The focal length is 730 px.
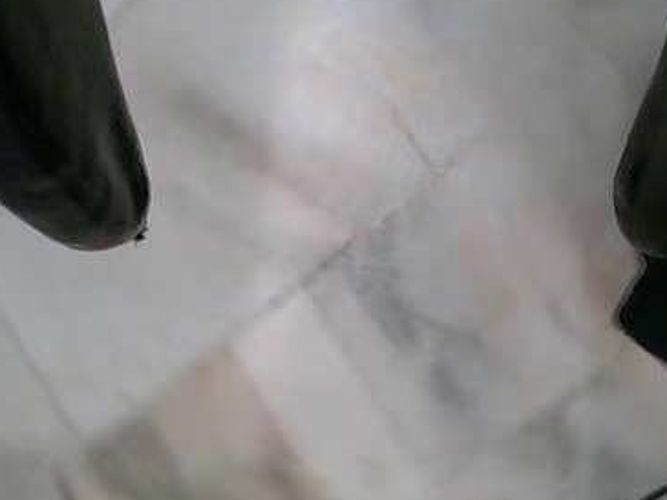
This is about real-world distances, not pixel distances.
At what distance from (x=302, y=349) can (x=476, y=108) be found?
0.308 m

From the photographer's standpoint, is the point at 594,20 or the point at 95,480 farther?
the point at 95,480

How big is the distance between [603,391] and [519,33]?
0.379m

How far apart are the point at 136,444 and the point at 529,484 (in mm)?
451

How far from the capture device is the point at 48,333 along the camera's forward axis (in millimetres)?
820

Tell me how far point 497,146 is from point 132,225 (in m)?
0.631

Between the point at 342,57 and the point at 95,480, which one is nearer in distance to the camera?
the point at 342,57

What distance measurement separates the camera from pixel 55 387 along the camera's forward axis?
833mm

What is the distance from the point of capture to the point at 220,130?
2.398ft

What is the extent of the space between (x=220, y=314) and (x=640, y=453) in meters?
0.485

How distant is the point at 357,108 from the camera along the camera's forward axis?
70.9 centimetres

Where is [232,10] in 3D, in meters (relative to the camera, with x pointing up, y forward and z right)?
(0.226, 0.703, -0.094)

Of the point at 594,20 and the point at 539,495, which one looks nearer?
the point at 594,20

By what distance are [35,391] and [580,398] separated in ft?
1.998

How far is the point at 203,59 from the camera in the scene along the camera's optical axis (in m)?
0.716

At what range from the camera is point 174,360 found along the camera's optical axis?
2.647ft

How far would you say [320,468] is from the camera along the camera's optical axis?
0.816 m

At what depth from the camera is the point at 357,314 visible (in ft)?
2.504

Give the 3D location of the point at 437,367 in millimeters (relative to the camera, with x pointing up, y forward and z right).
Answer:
(-126, 768, 112)

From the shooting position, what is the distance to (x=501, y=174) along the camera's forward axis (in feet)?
2.325

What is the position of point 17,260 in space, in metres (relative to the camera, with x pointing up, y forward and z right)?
(-0.012, 0.807, -0.343)
